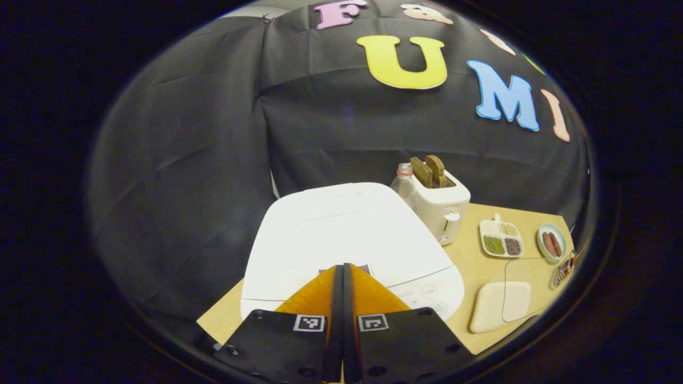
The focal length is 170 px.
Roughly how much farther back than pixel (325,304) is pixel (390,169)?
About 646 millimeters further away.

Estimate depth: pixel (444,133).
Roughly 555 millimeters.

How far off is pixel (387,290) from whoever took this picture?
96 millimeters.

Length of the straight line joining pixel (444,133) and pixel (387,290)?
~692 millimeters

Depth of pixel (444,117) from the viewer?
That's 519 millimeters.

